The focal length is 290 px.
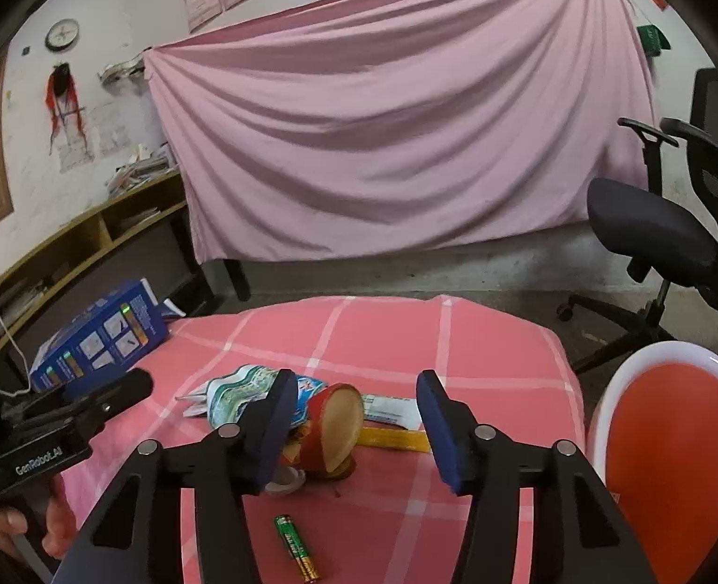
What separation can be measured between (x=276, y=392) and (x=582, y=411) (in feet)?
0.67

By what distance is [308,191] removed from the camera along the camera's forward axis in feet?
3.05

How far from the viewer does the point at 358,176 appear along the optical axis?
2.871 ft

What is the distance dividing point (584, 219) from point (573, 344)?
421 mm

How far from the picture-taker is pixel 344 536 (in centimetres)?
10.5

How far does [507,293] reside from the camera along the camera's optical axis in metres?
1.02

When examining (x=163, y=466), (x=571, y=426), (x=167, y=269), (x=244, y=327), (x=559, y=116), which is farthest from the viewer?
(x=167, y=269)

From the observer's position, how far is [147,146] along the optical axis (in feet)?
3.07

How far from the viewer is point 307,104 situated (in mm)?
773

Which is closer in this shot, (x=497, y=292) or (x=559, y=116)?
(x=559, y=116)

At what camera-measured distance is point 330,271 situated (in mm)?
1187

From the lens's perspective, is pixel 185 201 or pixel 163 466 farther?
pixel 185 201

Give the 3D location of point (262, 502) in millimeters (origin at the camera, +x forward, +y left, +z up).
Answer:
(125, 55, -120)

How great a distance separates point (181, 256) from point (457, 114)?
139.3 centimetres

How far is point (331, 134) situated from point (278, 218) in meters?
0.36

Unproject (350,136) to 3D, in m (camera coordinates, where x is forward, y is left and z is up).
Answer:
(0.809, 0.026, 0.486)

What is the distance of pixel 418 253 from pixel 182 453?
41.19 inches

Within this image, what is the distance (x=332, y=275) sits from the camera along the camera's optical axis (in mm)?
1198

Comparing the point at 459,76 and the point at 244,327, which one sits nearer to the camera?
the point at 244,327

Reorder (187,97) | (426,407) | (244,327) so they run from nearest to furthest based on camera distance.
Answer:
(426,407) < (244,327) < (187,97)

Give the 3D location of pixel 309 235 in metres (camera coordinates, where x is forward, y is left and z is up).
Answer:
(1.009, 0.175, 0.203)

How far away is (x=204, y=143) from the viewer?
34.57 inches

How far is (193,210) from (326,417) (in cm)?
111.7
